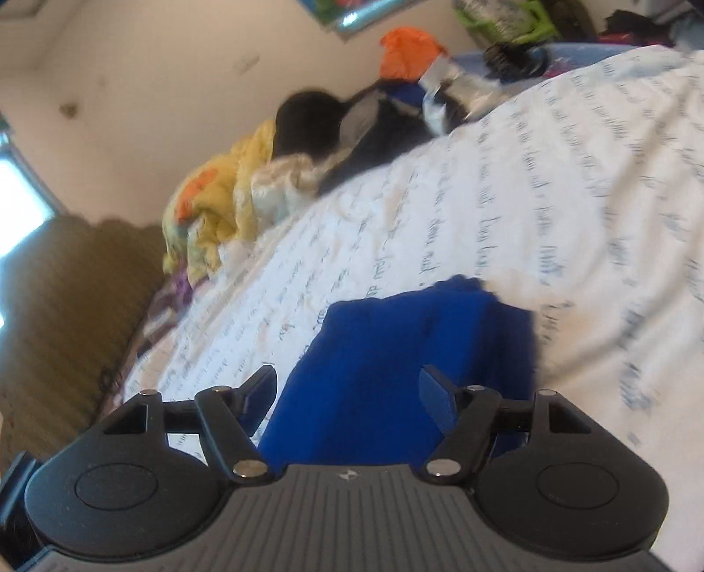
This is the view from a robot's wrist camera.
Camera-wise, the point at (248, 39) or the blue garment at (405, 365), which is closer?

The blue garment at (405, 365) is the nearer one.

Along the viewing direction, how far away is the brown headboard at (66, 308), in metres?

1.091m, roughly.

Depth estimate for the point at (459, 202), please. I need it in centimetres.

Approximately 39.6cm.

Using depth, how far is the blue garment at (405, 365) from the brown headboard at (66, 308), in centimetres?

That's roughly 157.9cm.

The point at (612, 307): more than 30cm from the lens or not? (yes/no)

no

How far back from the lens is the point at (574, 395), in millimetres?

That's 168mm.

